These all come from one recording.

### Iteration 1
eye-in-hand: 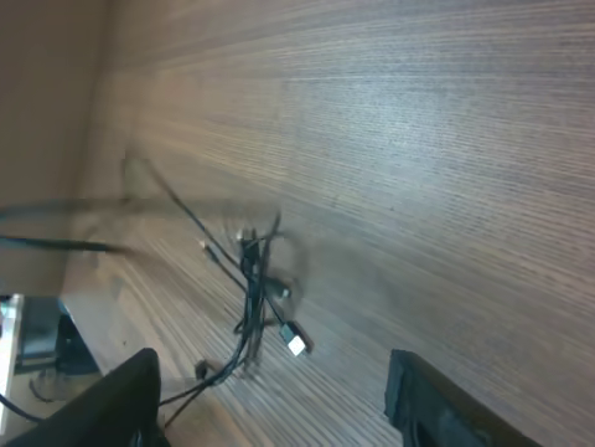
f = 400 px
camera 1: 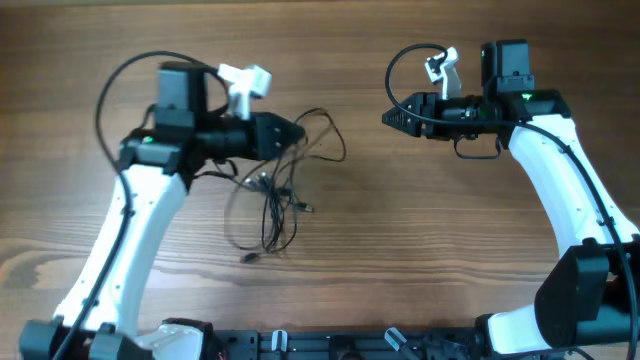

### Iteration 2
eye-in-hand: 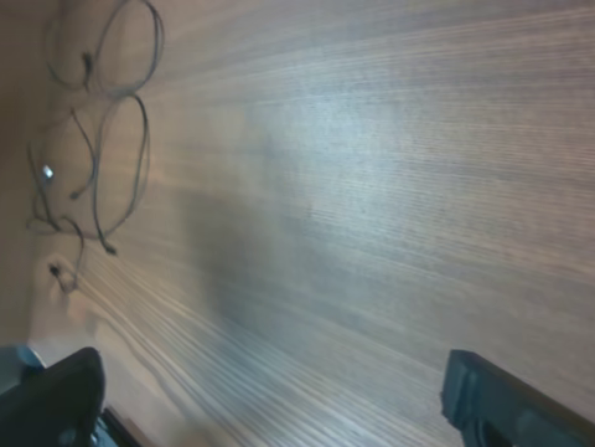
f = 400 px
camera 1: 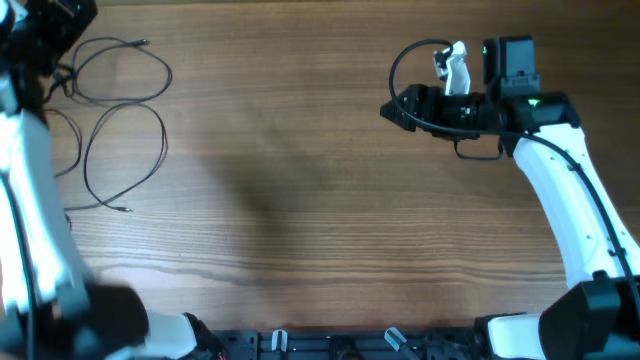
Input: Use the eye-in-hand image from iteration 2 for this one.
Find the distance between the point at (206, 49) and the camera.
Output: 46.0 centimeters
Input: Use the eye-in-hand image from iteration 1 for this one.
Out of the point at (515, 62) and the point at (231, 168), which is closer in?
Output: the point at (515, 62)
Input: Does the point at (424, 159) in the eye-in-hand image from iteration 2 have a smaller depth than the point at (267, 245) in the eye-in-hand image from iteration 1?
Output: yes
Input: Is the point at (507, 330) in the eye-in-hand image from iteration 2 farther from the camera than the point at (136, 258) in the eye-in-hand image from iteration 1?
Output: no
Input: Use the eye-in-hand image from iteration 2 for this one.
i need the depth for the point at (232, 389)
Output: 41.3 centimeters
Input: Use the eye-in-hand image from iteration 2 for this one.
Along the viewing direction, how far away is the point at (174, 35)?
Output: 50.5 centimeters
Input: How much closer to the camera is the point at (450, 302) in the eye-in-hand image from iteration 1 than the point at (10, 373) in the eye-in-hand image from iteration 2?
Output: 173.0 centimeters
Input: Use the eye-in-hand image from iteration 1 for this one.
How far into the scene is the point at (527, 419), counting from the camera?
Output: 22.2 centimeters
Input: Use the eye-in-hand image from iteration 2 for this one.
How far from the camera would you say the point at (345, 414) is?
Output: 32.4 centimeters
